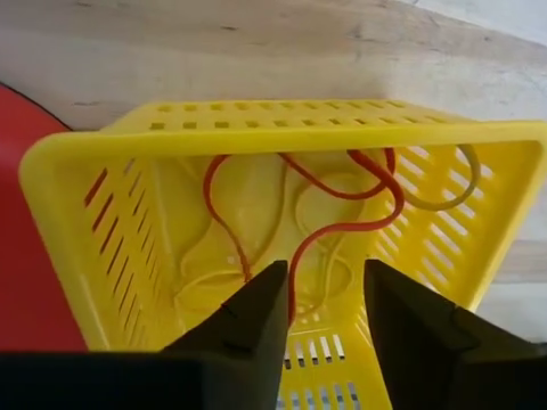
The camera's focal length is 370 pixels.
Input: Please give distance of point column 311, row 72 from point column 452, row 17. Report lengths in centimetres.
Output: 4.9
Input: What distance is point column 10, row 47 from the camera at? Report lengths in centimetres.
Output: 10.3
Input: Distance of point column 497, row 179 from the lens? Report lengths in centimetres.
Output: 9.5
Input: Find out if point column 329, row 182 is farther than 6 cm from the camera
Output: Yes.
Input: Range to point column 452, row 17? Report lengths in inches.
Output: 4.6
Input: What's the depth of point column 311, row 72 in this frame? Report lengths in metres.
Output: 0.120
